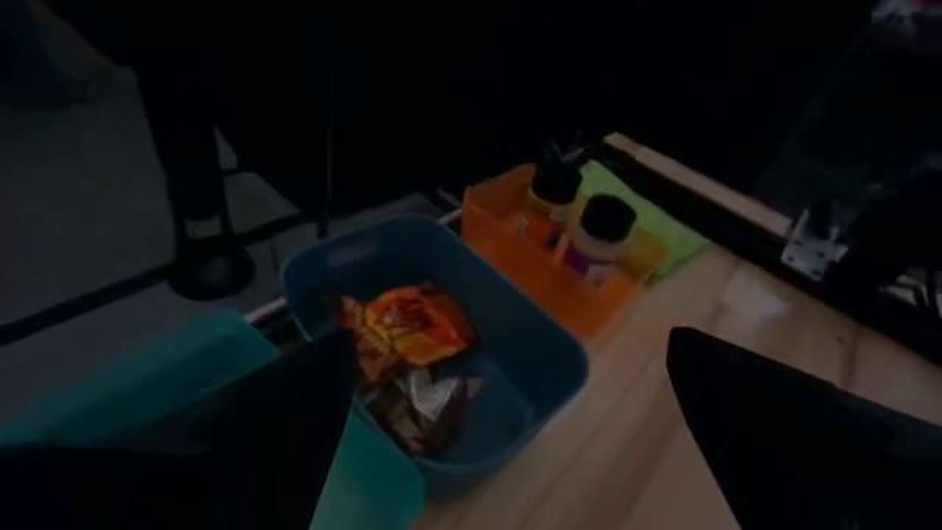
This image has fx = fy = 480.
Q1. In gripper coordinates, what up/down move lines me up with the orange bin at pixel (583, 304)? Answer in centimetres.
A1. 12.6 down

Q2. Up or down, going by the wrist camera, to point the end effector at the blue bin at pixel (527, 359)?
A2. down

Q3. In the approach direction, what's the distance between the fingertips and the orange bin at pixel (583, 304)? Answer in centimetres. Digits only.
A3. 31.0

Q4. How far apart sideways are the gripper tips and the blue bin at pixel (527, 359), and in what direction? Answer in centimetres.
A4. 3.1 right

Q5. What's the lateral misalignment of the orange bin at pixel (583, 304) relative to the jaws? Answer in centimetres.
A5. 9.0 right

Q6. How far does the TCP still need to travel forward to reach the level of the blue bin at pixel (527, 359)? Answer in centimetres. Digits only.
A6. 22.9

